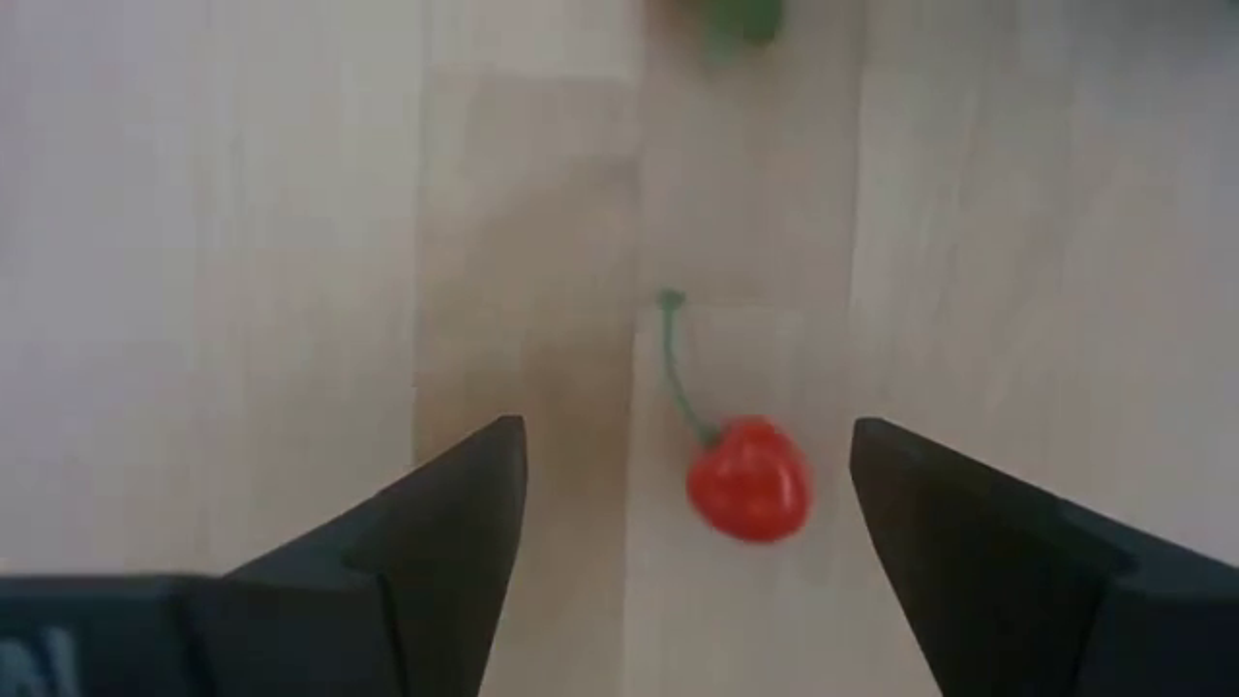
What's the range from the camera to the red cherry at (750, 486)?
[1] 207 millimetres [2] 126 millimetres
2
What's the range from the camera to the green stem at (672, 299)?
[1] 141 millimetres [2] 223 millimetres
1
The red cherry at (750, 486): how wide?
25 millimetres
